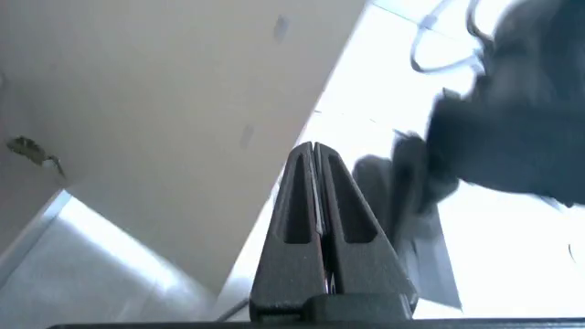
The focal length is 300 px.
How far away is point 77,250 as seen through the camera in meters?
0.669

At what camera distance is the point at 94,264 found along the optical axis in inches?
26.16

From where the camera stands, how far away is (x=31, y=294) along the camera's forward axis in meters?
0.598

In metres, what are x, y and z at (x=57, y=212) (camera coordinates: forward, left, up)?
(0.682, 0.542, -0.099)

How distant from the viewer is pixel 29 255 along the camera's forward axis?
63.8 centimetres

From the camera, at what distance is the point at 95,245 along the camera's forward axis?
688 millimetres

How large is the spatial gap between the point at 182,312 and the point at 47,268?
0.991 ft

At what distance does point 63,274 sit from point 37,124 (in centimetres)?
34.6

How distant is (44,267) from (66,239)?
6.6 centimetres

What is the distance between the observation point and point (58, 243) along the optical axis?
0.665 meters

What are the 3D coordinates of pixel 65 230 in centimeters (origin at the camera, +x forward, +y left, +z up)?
(68.6, 52.6, -14.2)

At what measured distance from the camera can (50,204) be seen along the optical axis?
0.622 meters

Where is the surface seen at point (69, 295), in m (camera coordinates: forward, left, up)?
(0.617, 0.465, -0.264)

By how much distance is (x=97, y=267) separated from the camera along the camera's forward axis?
663 mm

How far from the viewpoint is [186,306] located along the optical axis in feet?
2.218
